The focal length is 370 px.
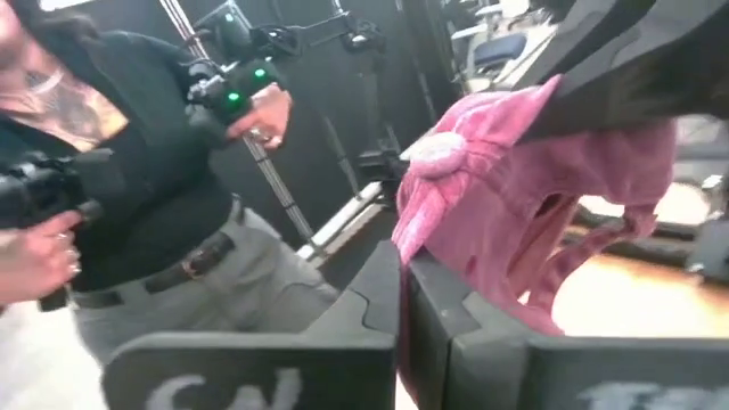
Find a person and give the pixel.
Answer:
[136,195]

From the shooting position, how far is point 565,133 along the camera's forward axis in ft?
0.490

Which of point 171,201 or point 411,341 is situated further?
point 171,201

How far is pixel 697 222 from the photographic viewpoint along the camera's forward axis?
562 mm

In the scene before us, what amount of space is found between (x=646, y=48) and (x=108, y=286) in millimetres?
864

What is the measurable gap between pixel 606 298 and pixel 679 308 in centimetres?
7.8

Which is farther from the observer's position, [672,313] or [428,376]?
[672,313]

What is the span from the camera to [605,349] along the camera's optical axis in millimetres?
34

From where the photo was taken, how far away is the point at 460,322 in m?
0.063

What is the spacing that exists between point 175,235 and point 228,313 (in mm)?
201

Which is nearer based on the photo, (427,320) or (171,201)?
(427,320)

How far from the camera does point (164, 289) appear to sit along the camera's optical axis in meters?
0.749

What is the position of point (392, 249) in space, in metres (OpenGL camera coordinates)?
(0.008, -0.013, -0.097)

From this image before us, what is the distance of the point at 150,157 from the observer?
2.290 ft

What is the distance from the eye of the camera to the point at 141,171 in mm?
689

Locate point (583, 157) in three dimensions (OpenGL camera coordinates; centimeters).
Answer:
(9.3, 1.9, -15.4)

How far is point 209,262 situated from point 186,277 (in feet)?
0.170

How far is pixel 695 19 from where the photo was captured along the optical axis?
0.441 ft
